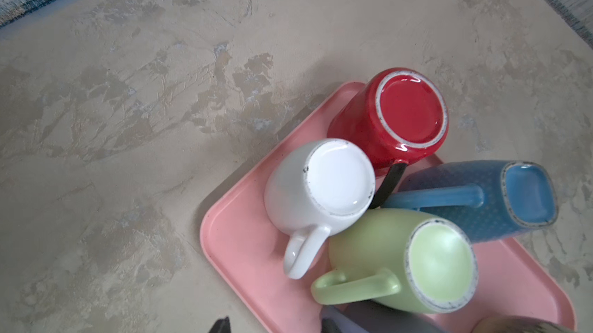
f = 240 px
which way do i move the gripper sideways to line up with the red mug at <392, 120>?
right

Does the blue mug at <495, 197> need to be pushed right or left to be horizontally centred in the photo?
left

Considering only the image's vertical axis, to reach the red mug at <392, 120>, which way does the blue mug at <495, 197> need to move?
up

